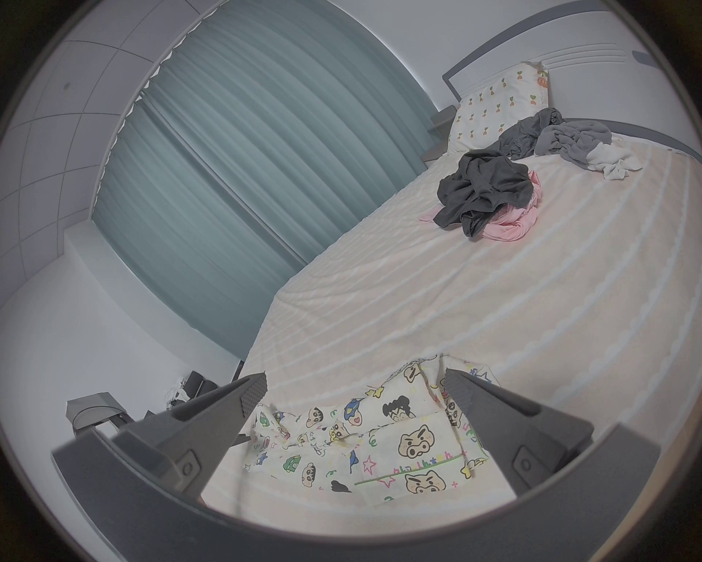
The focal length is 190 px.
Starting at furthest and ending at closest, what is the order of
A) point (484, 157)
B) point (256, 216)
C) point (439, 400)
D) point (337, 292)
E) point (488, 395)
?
point (256, 216) > point (337, 292) > point (484, 157) > point (439, 400) > point (488, 395)

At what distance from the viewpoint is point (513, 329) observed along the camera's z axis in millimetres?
222

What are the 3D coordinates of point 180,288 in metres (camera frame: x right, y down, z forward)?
(-1.832, 0.072, 1.611)

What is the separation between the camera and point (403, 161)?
1315 mm

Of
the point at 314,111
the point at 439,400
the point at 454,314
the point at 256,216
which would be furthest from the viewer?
the point at 256,216

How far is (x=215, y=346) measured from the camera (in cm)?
196.6

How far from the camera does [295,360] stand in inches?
23.48

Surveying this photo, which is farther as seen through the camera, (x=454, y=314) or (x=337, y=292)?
(x=337, y=292)

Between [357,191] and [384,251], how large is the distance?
918 mm

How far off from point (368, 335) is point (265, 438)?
1.288 ft

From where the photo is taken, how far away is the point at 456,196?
17.23 inches

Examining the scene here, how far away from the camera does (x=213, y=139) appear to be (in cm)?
105.1

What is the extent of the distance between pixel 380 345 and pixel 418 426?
0.202 metres

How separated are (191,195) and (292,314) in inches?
56.24

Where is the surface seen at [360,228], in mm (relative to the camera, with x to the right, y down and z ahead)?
(63, -328, 1149)

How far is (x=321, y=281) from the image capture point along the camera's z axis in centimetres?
94.6

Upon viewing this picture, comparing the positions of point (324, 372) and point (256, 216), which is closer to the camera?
point (324, 372)

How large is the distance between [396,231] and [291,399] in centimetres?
69.3

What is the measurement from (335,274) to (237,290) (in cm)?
136.3

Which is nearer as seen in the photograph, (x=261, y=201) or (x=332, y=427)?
(x=332, y=427)

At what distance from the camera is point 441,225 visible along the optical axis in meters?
0.502

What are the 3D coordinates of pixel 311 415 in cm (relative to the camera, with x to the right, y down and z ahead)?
(-8.3, 28.7, 35.0)

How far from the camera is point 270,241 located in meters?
1.514
